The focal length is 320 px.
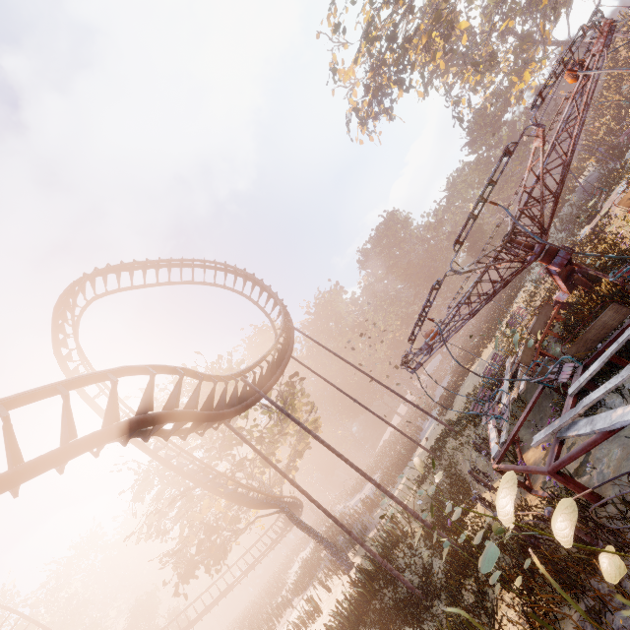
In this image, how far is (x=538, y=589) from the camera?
19.0ft

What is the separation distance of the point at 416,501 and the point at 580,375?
12253 mm

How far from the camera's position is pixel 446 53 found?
94.2 feet

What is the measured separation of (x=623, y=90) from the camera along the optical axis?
2802cm

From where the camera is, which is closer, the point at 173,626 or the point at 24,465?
the point at 24,465

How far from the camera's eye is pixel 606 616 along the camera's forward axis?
14.2 ft

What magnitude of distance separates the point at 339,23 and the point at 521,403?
108 ft

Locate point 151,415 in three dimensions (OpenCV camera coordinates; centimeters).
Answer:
(-431, 266, 829)

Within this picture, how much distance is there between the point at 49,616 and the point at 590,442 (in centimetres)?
6738

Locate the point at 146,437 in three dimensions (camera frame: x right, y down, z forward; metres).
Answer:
(-4.98, 3.62, 9.30)

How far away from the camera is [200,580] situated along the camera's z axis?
226 ft

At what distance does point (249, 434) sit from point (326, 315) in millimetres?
55197

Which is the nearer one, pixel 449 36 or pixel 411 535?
pixel 411 535

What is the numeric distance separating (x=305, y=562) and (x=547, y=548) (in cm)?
3273

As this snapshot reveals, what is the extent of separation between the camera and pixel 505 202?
6275cm

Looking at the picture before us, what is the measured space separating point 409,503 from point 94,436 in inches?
672

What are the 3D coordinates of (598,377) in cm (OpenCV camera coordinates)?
(655, 144, 726)

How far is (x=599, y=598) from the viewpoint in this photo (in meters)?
4.33

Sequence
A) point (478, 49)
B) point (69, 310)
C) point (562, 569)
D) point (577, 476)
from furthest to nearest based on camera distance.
point (478, 49) > point (69, 310) > point (577, 476) > point (562, 569)

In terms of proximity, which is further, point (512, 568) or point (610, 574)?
point (512, 568)

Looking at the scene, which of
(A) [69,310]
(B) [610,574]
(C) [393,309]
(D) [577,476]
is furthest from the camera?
(C) [393,309]

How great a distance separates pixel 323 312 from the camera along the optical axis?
77625mm

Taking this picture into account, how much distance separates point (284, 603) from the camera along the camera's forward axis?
26.7 meters
